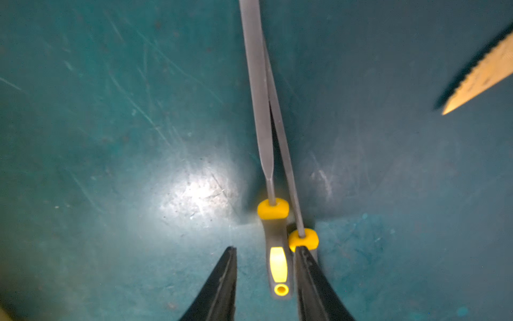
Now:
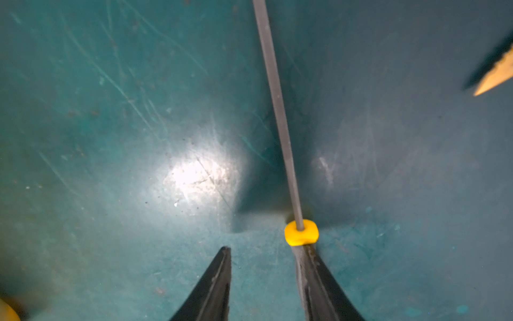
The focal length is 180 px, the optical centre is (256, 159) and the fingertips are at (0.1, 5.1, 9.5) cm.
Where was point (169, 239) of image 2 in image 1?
[183, 251]
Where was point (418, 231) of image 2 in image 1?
[411, 234]
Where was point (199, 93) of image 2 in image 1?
[215, 120]
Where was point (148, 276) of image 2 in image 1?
[161, 290]
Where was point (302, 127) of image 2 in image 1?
[303, 145]
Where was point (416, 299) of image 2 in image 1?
[418, 303]
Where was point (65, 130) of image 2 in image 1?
[97, 154]
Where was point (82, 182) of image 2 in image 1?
[107, 200]
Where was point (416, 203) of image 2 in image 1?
[407, 209]
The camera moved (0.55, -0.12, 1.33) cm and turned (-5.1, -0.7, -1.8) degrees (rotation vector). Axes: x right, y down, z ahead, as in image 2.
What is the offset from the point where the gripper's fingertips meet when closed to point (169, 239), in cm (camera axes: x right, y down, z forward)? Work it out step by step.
Same point in image 1: (183, 251)
Lens distortion: small
Without the rotation = (183, 251) rotated by (5.1, 0.7, 1.8) degrees = (186, 229)
Shift in x = 186 − 169 = 17 px
Pixels from centre = 186 − 256 = -70 px
Depth = (focal length × move right − pixels from centre × move ahead) ÷ shift = (180 × 0.55 − (-70) × 1.33) ÷ 17 = (99 − (-93.1)) ÷ 17 = 192.1 ÷ 17 = 11.3 cm
Right of the camera ≈ -5.5 cm
Down from the camera ≈ 4.7 cm
From the fingertips = (right, down, depth) − fingertips = (-5.5, 4.7, 11.3) − (0.1, 5.1, 9.5) = (-5.6, -0.4, 1.8) cm
Between the fingers? no
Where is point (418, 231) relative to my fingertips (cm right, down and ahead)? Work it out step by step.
Same point in image 1: (411, 234)
Lens distortion: small, but non-square pixels can throw off triangulation
Depth ≈ 10.2 cm
Right of the camera ≈ 9.2 cm
Down from the camera ≈ 3.8 cm
From the fingertips = (right, down, depth) − fingertips = (9.2, 3.8, 10.2) − (0.1, 5.1, 9.5) = (9.1, -1.3, 0.7) cm
Between the fingers? no
